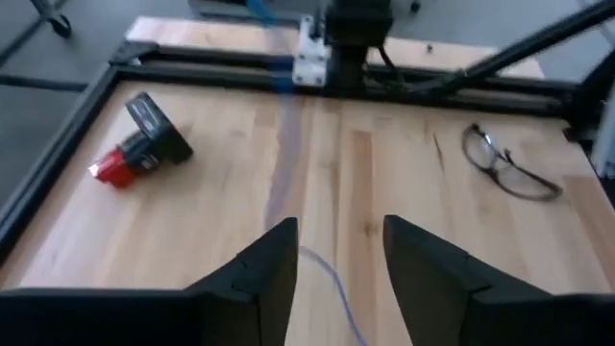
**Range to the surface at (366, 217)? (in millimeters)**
About 382 mm.

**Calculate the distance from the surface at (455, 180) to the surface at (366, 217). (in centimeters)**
About 13.8 cm.

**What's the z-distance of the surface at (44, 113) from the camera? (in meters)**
About 1.496 m.

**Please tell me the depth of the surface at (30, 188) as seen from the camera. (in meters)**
About 0.372 m.

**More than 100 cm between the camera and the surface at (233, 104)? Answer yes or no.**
No.

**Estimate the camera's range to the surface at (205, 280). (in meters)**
About 0.063 m.

